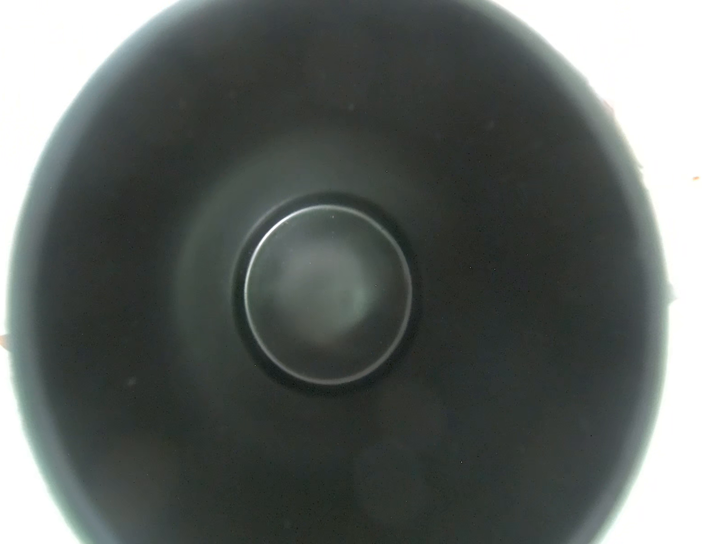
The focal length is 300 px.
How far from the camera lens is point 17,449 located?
17.9cm

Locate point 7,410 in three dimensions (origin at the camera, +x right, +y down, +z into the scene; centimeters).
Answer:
(-24.5, 8.9, 18.3)

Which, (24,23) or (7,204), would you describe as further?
(24,23)

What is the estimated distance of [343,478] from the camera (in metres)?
0.073

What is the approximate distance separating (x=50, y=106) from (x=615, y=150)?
0.354 metres

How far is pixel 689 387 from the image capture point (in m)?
0.223

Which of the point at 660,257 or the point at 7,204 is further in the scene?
the point at 7,204

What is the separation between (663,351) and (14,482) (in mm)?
329

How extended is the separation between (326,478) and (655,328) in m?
0.072

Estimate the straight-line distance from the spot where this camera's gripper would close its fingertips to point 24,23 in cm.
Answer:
39.8

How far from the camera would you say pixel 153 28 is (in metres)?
0.044

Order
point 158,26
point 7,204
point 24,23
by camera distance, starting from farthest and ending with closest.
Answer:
point 24,23 > point 7,204 > point 158,26

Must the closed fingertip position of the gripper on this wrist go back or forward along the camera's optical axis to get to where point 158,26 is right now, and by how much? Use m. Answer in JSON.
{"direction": "back", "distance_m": 0.048}

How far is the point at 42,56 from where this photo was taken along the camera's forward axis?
9.05 inches

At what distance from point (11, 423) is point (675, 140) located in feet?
1.664

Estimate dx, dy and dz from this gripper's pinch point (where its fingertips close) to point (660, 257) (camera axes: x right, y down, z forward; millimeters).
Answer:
(63, -55, -32)

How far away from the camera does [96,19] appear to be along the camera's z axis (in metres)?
0.240

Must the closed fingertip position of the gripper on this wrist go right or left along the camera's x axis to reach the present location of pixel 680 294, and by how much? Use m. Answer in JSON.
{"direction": "right", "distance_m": 0.231}

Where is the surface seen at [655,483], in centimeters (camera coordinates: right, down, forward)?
(18.3, 12.6, 21.0)

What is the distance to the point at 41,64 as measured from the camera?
0.229 m

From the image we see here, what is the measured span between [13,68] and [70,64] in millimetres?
47

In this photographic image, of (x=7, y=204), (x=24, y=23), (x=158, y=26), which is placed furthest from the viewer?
(x=24, y=23)

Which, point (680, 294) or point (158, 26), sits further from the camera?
point (680, 294)

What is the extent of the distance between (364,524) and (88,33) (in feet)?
1.223

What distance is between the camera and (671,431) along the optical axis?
217mm

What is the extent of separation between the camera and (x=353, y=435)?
0.270 ft

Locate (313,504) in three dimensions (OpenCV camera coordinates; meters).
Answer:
(-0.011, 0.048, 0.066)
